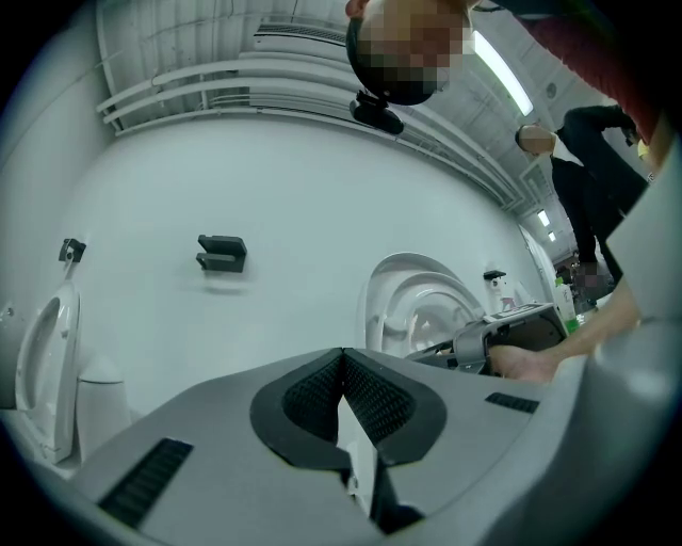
depth to the point at x=265, y=314: 21.7 inches
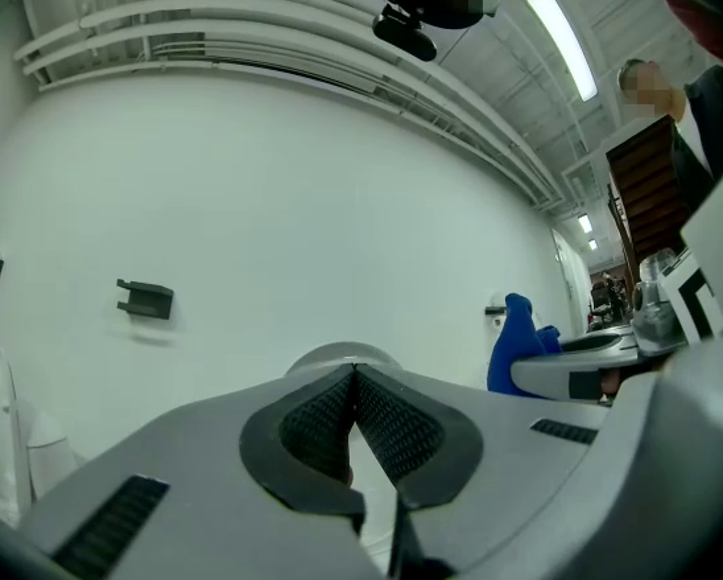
depth to the point at x=213, y=230: 25.2 inches
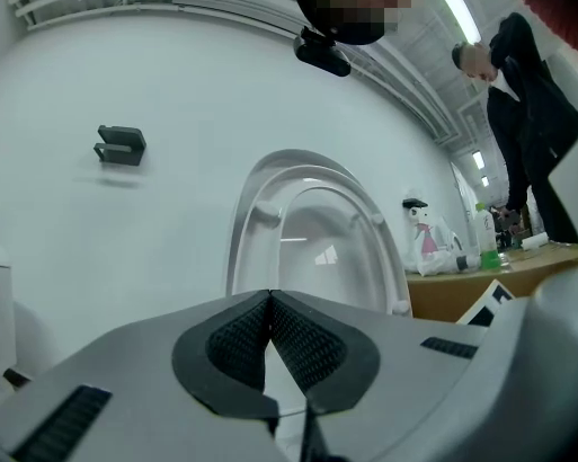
depth to the point at x=192, y=126: 22.7 inches
